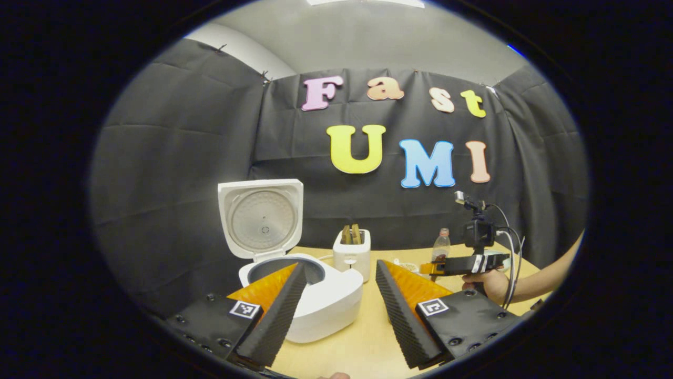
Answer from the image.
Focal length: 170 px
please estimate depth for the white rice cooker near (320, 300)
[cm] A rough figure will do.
25 centimeters
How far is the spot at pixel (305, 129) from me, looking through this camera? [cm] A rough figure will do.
97 centimeters
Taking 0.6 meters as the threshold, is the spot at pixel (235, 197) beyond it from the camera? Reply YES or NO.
NO
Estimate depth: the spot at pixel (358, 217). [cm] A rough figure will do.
95 centimeters
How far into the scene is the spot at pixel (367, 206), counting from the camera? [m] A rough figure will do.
0.95 meters
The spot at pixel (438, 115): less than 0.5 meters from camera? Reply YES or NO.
NO
